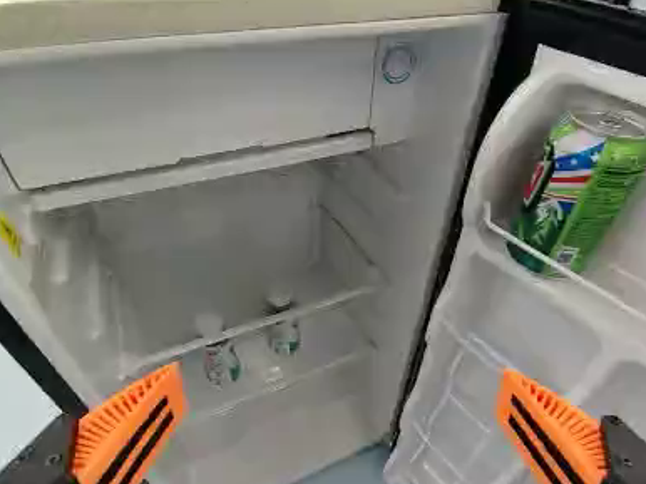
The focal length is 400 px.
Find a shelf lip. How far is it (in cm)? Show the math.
Pixel: (260, 158)
Endpoints: (31, 201), (374, 136)
Size in the image = √((374 - 31)² + (201 - 136)²) = 349 px
True size ≈ 34.0 cm
Depth = focal length × true size / size in the image = 400 × 34.0 / 349 = 39.0 cm
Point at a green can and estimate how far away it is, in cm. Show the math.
Pixel: (591, 166)
Endpoints: (542, 158), (622, 203)
Size in the image = √((622 - 542)² + (203 - 158)²) = 92 px
True size ≈ 6.1 cm
Depth = focal length × true size / size in the image = 400 × 6.1 / 92 = 26.5 cm
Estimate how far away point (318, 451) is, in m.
0.78
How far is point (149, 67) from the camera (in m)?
0.30
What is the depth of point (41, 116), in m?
0.29
